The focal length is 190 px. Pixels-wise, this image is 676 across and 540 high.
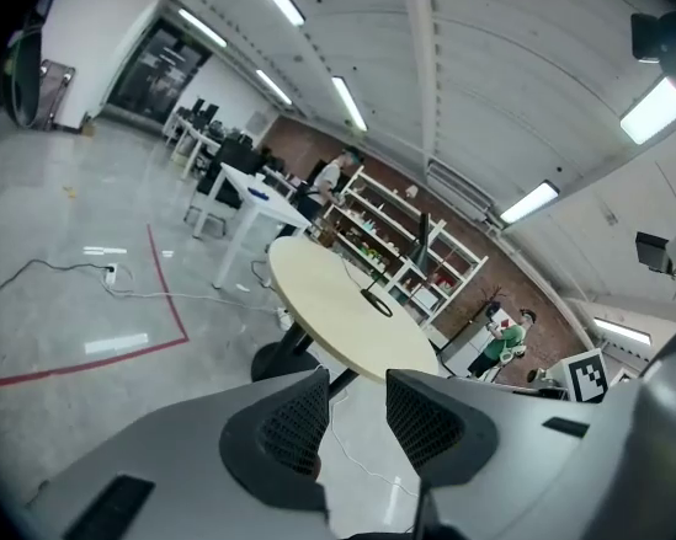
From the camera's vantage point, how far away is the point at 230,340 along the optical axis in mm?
1048

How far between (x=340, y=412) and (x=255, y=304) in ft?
3.457

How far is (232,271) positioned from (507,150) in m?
3.273

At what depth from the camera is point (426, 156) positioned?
2.758m

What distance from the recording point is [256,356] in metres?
1.051

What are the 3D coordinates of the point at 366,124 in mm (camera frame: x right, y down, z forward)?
(452, -2609, 2844)

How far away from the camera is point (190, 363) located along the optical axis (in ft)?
2.487

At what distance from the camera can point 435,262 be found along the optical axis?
3426 millimetres

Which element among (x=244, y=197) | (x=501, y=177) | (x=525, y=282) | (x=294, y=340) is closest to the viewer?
(x=294, y=340)

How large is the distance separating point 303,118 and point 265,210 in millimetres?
5452

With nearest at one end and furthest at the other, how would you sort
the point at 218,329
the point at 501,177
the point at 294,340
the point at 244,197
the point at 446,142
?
the point at 294,340 < the point at 218,329 < the point at 244,197 < the point at 501,177 < the point at 446,142

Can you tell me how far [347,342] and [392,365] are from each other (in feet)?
0.550

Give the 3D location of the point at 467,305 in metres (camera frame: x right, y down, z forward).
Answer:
(2.644, 0.712, 3.232)

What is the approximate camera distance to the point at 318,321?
1.598 ft

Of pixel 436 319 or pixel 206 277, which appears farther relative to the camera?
pixel 436 319

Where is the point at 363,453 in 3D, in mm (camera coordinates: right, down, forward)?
(136, 1143, 841)

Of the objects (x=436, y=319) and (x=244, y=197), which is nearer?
(x=244, y=197)

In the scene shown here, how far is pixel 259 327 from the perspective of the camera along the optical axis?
128.7 centimetres

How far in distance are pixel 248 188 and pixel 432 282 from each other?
2.700 meters

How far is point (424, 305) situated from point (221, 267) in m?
3.092

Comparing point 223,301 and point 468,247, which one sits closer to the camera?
point 223,301

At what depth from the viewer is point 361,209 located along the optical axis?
411.0cm

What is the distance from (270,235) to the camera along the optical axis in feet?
9.629
